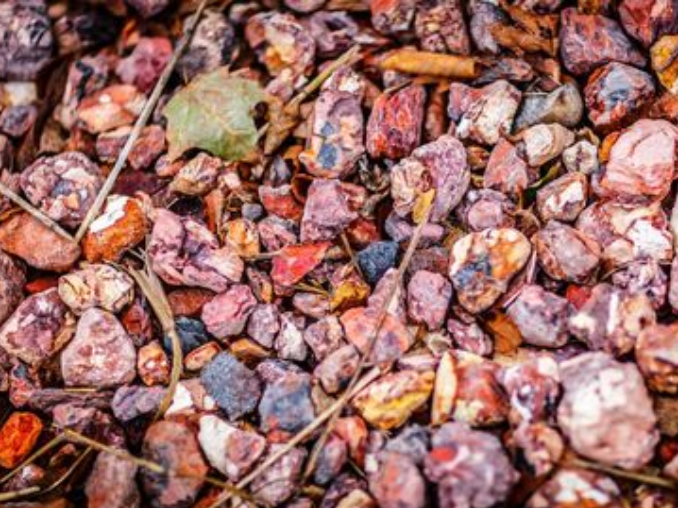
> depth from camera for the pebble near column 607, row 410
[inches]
Approximately 10.9 inches.
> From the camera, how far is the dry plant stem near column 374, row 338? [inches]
It's roughly 11.8 inches from the lens.
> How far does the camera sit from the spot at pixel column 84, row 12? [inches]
About 14.2 inches from the camera.
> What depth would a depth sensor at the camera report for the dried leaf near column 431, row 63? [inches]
13.1 inches or so.
